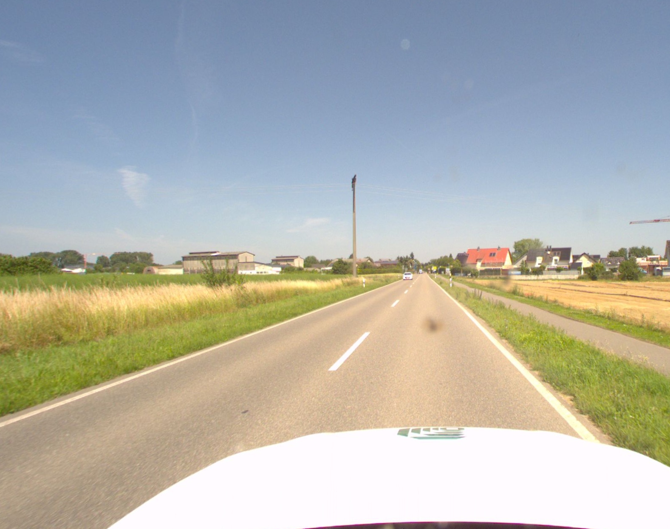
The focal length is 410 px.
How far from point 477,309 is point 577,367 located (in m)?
9.67

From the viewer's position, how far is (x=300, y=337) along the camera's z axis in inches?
406

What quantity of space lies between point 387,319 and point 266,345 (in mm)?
4996

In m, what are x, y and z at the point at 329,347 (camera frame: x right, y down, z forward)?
(-0.03, 1.68, 8.66)

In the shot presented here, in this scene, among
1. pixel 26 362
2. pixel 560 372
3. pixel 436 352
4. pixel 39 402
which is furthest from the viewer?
pixel 26 362

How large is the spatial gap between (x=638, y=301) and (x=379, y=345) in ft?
83.4

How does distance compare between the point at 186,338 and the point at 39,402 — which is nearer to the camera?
the point at 39,402

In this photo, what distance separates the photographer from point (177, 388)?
6.28 metres

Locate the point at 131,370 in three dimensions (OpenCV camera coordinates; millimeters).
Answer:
(-3197, 1712, 7659)

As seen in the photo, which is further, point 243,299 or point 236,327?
point 243,299

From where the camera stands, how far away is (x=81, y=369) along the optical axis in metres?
7.07

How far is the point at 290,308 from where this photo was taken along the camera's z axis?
18.0 m

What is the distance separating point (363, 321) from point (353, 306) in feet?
21.7

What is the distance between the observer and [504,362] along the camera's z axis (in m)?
6.49

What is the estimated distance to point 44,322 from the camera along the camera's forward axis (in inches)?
419

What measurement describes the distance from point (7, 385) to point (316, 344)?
185 inches

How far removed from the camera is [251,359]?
793cm

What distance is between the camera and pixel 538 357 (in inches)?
252

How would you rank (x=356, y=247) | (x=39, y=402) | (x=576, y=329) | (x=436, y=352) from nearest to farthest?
(x=39, y=402) < (x=436, y=352) < (x=576, y=329) < (x=356, y=247)

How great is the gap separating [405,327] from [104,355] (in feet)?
21.6

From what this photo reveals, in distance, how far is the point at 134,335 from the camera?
473 inches

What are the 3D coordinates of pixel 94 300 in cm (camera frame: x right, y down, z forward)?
(-648, 101, 1334)

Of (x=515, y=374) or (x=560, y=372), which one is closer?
(x=560, y=372)
